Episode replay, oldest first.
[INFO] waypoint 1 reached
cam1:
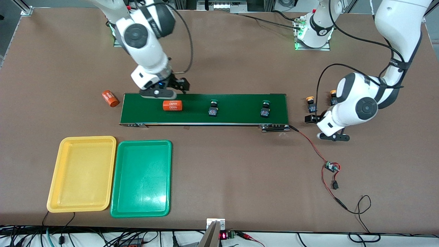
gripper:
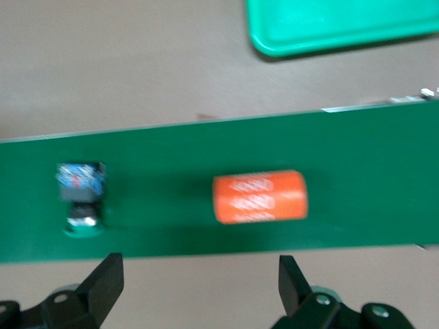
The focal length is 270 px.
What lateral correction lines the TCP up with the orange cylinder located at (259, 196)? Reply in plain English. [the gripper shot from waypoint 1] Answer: Something like 1.7 in to the right.
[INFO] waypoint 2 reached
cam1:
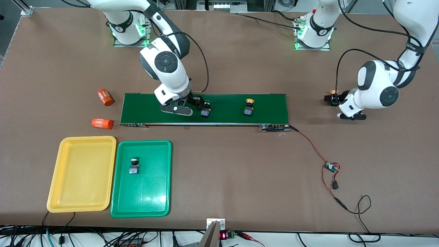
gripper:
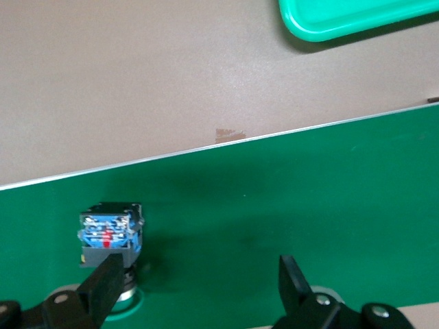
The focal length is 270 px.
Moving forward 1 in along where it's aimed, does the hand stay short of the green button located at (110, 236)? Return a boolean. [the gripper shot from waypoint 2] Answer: false
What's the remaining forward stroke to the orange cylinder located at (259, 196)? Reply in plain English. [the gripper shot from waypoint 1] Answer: That'd be 2.6 in.
